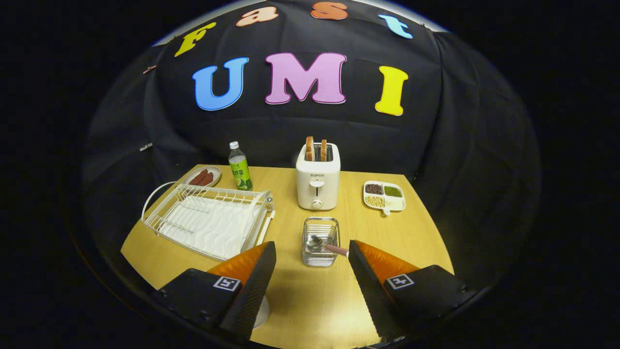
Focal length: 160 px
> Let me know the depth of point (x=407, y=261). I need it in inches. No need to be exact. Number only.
12
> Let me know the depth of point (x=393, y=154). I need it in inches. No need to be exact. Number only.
30
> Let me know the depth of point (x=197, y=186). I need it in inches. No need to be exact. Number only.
18
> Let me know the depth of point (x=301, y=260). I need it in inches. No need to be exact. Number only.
13
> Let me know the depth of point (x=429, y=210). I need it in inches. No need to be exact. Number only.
31
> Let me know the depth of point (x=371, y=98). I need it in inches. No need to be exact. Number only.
23
